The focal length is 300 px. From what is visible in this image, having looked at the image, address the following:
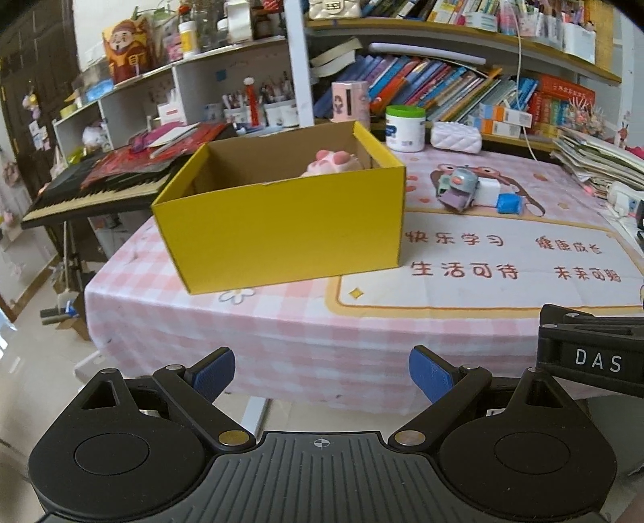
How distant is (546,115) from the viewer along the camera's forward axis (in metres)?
0.636

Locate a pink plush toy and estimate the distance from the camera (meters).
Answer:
(332, 163), 0.386 meters

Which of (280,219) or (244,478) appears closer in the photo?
(244,478)

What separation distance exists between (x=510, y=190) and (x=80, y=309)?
1673 mm

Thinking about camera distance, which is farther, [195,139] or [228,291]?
[195,139]

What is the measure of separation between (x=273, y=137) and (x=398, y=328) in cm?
33.1

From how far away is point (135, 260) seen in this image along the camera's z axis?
1.283ft

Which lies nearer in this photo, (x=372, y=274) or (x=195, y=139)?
(x=372, y=274)

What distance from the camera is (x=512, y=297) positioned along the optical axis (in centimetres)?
28.0

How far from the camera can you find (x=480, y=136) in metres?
0.575

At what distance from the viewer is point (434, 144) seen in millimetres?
628

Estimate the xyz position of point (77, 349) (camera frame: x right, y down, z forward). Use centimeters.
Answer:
(-132.8, 39.0, 118.2)

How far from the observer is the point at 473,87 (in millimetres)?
620

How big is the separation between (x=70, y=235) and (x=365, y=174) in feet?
4.524

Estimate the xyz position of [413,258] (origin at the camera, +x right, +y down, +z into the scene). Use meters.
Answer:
(0.105, -0.022, 0.341)

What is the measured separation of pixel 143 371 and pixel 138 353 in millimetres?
75

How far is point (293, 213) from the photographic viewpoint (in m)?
0.271

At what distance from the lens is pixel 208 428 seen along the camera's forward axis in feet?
0.203

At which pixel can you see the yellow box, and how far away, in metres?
(282, 225), 0.278 metres
